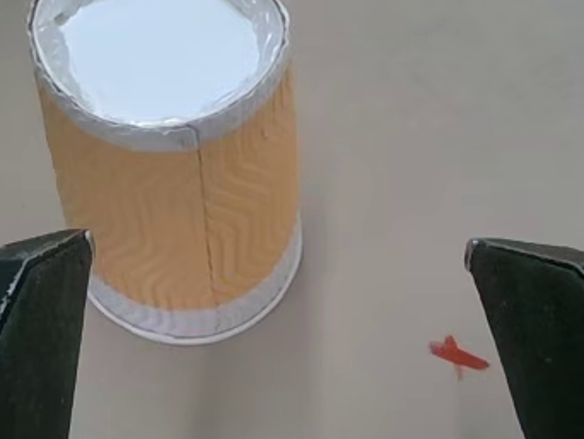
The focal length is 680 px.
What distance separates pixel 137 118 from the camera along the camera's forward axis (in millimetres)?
130

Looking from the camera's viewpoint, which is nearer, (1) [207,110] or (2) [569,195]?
(1) [207,110]

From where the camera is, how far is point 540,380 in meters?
0.086

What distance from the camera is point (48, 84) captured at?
0.437ft

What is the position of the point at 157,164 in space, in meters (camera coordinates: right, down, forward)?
(-0.028, -0.011, 0.138)

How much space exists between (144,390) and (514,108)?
16.1cm

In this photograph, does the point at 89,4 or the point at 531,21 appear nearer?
the point at 89,4

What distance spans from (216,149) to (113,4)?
42mm

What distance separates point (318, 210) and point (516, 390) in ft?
0.412

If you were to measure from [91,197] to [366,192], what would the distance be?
9.9cm

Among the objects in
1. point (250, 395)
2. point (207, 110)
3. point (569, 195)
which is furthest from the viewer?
point (569, 195)

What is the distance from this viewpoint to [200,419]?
17.7cm

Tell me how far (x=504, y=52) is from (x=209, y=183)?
161 millimetres

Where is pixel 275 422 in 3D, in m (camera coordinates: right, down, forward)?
(-0.004, 0.054, 0.178)

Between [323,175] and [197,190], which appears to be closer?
[197,190]

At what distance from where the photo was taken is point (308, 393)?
0.602ft

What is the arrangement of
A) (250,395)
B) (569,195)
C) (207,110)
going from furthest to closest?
(569,195) > (250,395) > (207,110)

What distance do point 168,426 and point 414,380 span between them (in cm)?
6.8

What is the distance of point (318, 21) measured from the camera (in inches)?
10.35

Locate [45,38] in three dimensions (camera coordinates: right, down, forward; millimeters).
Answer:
(-52, -39, 139)

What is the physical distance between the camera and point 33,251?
82mm

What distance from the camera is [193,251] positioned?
159 mm

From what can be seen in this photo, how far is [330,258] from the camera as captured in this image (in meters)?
0.206
